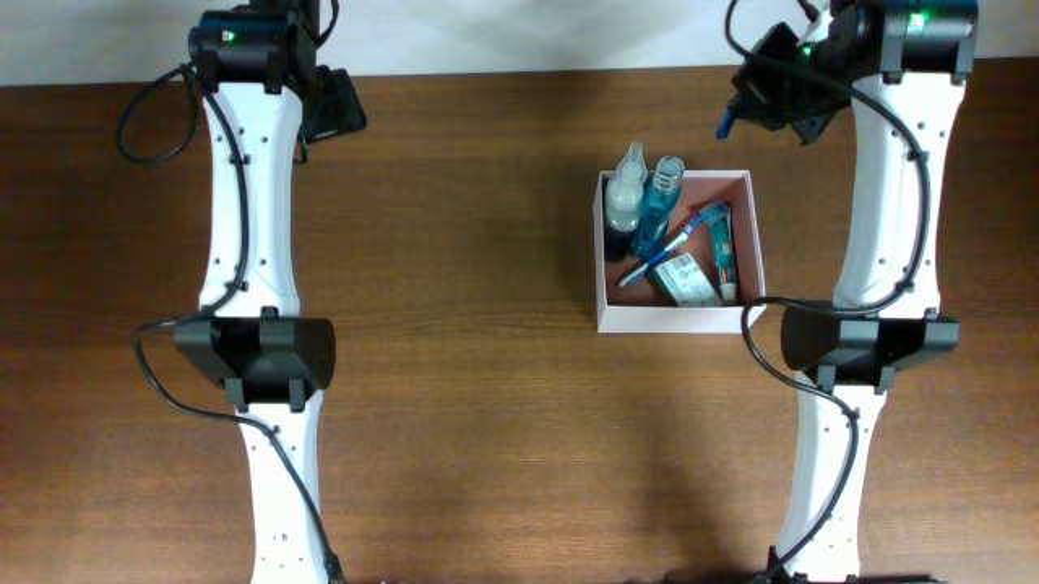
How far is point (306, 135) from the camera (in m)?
0.744
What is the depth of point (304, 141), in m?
0.754
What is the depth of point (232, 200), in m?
0.558
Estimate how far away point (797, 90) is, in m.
0.667
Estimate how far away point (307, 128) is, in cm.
73.2
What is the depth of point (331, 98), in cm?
75.2
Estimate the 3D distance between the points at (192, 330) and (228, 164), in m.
0.127
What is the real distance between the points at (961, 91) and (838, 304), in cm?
17.8
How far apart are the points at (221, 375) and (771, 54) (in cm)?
56.5
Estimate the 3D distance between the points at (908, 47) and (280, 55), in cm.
45.9
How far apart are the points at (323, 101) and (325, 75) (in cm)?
2.7
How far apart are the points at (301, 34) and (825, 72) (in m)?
0.435
